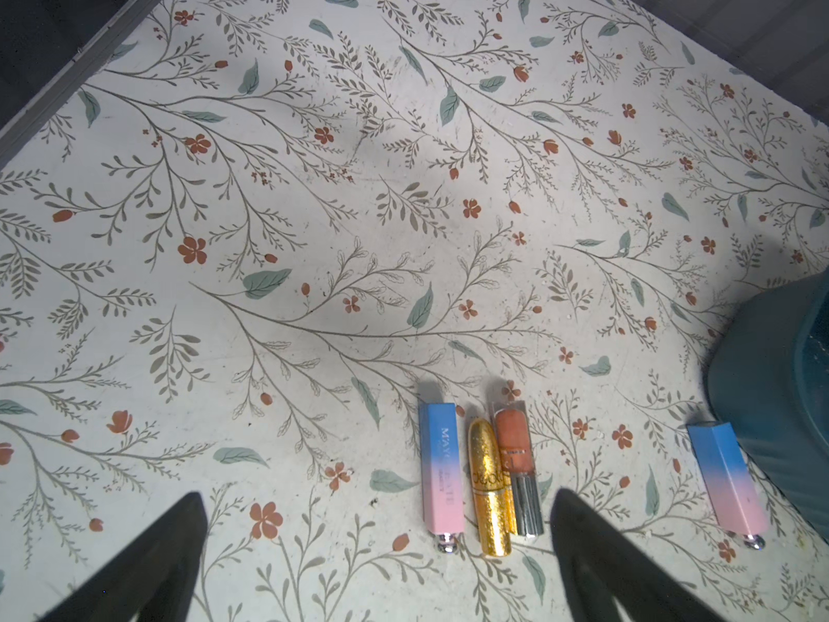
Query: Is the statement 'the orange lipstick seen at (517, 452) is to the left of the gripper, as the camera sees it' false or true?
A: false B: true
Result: A
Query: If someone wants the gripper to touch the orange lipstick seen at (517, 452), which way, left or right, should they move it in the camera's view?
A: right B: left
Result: A
